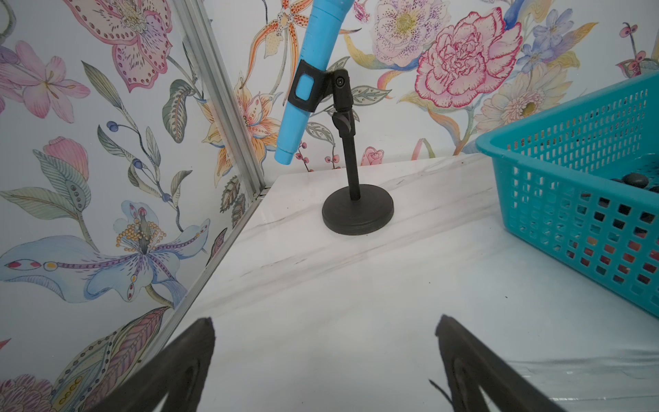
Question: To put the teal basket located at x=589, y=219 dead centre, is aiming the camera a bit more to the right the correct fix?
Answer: Yes.

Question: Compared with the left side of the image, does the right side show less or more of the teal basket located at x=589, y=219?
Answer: More.

